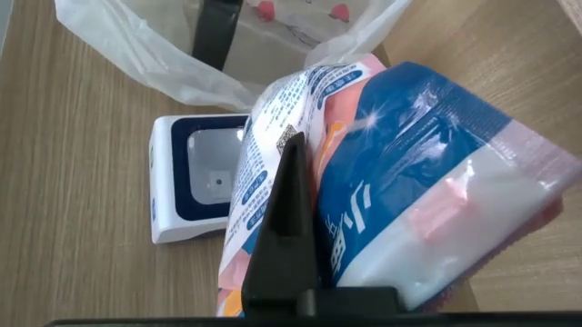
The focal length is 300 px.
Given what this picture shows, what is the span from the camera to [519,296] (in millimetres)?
298

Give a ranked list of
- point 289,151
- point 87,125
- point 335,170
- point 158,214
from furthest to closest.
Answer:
point 87,125 > point 158,214 > point 289,151 > point 335,170

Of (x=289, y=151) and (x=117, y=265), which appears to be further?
(x=117, y=265)

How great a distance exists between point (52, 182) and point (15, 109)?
0.228ft

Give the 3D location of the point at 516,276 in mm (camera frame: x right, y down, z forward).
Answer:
(234, 121, 301)

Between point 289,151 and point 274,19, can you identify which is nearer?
point 289,151

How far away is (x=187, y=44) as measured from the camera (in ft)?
1.092

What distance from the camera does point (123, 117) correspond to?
0.892 ft

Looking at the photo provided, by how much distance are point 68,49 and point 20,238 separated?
17.4 cm

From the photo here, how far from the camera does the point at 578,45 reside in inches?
10.77

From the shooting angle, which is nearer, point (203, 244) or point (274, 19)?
point (203, 244)

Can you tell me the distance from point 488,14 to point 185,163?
1.228 feet

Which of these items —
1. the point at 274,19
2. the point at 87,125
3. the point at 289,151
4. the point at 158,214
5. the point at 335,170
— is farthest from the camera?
the point at 274,19

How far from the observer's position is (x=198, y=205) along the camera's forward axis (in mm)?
215

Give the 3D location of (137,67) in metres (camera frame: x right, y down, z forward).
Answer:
(-0.127, -0.077, 0.245)

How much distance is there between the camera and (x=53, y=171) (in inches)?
9.11

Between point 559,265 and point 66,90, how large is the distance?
478mm

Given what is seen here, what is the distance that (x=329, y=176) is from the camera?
0.272 feet

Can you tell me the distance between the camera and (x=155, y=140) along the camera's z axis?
228 millimetres

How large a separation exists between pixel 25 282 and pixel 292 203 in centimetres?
22.5

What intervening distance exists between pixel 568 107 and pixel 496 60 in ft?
0.298

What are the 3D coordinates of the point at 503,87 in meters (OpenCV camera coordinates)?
(0.237, -0.081, 0.327)

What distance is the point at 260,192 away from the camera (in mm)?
128
